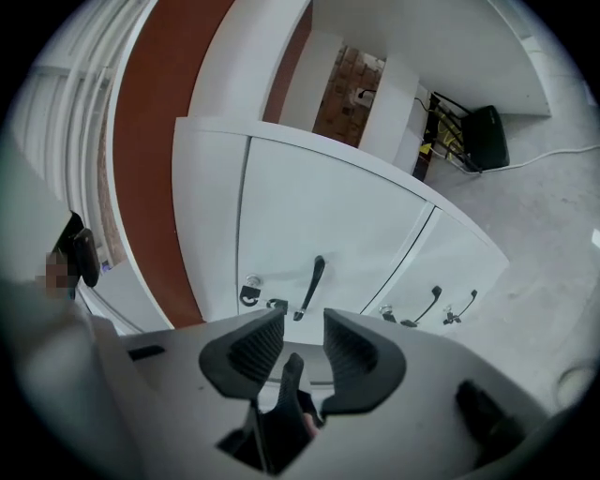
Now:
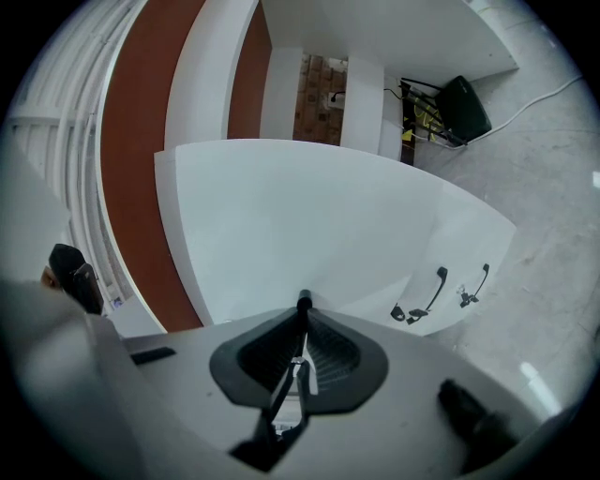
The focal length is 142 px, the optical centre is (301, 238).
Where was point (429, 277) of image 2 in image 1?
[422, 293]
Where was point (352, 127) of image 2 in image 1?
[375, 129]
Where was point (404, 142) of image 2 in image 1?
[421, 154]
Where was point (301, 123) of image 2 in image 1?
[323, 112]
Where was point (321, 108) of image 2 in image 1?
[346, 101]
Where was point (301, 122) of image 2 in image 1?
[324, 111]
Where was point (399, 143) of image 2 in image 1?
[416, 155]
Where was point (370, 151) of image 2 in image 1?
[386, 159]
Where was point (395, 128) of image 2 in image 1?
[415, 139]
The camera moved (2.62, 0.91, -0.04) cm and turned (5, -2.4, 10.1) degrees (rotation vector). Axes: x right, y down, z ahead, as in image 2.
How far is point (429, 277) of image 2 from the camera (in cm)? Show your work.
In image 1: (422, 293)
Lens distortion: too large to triangulate
Estimated depth ≈ 15.9 cm
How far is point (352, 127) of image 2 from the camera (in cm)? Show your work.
In image 1: (375, 129)
Lens distortion: too large to triangulate
Estimated depth ≈ 42.6 cm
